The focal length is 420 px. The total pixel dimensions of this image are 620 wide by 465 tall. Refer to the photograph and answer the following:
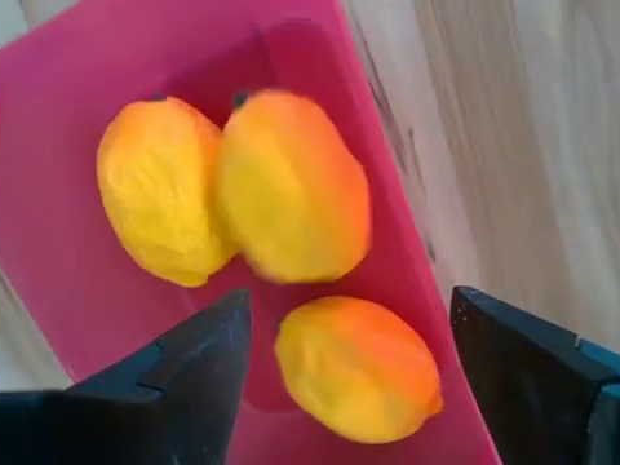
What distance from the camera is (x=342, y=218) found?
13.1cm

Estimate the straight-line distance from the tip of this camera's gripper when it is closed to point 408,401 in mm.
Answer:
61

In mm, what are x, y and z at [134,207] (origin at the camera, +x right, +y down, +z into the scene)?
(-57, -8, 137)

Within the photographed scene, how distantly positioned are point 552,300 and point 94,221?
20.7 centimetres

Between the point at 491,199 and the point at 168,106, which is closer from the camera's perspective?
the point at 168,106

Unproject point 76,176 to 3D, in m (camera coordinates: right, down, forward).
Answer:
(-0.107, -0.026, 0.193)

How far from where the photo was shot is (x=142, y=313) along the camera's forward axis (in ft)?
0.690

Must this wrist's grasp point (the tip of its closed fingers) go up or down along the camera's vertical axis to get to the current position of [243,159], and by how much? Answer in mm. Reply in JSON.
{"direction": "up", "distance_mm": 40}

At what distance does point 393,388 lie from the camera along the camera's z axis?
0.148 metres

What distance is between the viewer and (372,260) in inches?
7.06

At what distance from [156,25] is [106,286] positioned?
0.406 ft

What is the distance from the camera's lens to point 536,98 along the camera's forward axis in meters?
0.149

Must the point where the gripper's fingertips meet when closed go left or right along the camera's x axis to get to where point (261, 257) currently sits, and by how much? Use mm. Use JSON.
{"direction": "left", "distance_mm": 28}

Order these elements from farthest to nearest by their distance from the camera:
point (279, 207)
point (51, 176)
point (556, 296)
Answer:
point (51, 176) → point (556, 296) → point (279, 207)

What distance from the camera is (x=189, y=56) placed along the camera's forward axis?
0.168 m

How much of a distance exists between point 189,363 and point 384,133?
0.407 feet

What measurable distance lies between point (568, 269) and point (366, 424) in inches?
3.99

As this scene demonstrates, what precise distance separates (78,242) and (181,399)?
0.172m

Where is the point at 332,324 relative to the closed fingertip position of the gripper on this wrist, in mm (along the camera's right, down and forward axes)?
(-5, 16, 47)

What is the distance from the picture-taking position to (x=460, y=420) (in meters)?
0.195

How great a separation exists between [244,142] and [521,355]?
91 mm

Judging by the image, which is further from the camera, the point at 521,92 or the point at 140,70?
the point at 140,70

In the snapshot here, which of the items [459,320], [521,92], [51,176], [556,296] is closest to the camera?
[459,320]

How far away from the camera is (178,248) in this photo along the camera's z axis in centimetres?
13.7

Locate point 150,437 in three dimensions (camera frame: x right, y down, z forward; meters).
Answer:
(-0.020, 0.026, 0.053)

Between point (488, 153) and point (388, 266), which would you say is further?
point (388, 266)

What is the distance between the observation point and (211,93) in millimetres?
171
